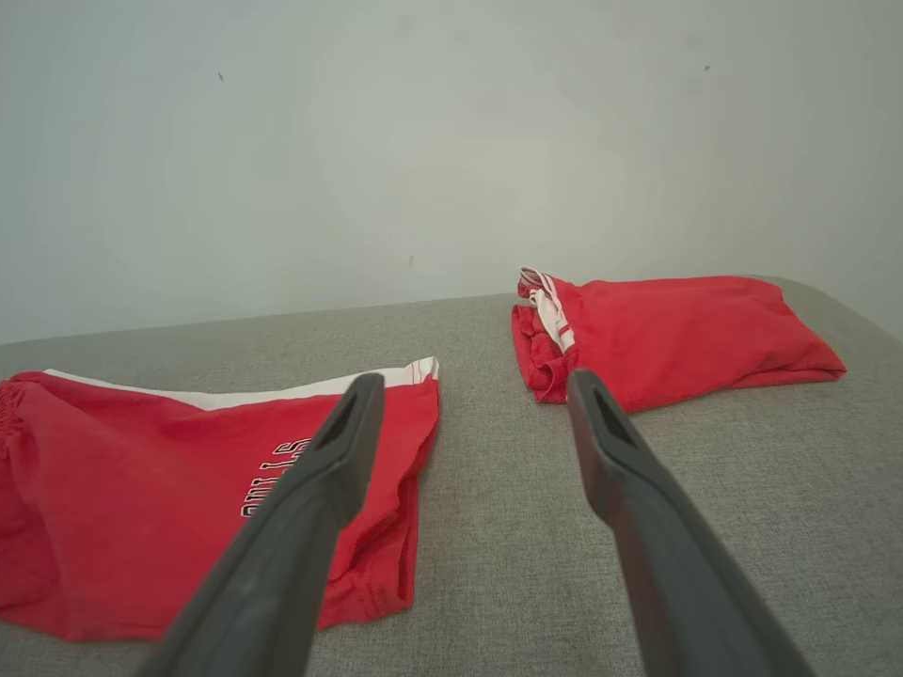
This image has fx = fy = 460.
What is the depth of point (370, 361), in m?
0.360
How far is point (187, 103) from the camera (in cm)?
51.7
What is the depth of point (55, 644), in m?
0.197
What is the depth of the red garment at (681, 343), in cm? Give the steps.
Actual span ~ 21.6 cm
Endpoints: (514, 337), (831, 350)
Span in the image = sqrt((831 - 514)**2 + (350 - 337)**2) = 317 px
Depth = focal length * actual span / span in the image = 460 * 21.6 / 317 = 31.3 cm
